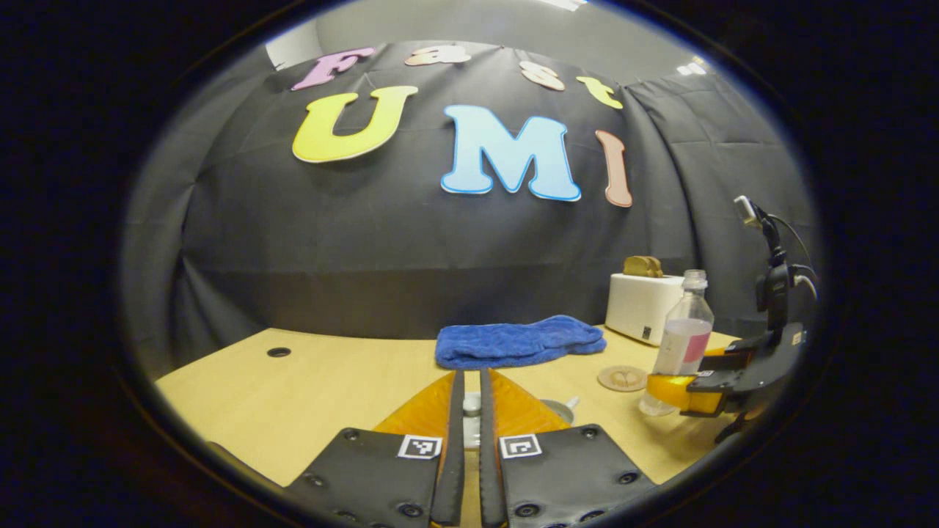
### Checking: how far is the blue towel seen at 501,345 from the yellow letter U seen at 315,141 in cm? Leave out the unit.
73.0

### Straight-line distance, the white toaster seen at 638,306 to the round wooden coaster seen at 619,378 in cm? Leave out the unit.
23.9

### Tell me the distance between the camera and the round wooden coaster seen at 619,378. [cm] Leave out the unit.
28.9

